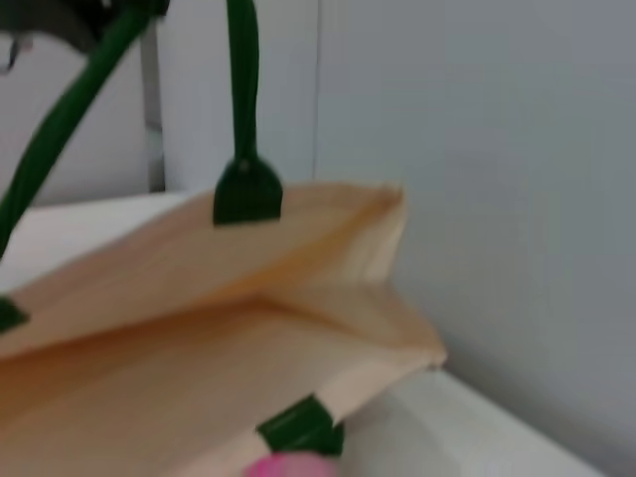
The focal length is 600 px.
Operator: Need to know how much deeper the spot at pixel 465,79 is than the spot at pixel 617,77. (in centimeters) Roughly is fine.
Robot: That's about 10 centimeters.
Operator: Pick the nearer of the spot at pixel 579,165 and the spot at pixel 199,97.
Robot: the spot at pixel 579,165
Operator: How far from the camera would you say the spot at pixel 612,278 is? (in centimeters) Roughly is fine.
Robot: Looks like 38 centimeters.
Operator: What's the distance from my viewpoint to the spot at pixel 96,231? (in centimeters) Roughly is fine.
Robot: Approximately 77 centimeters.
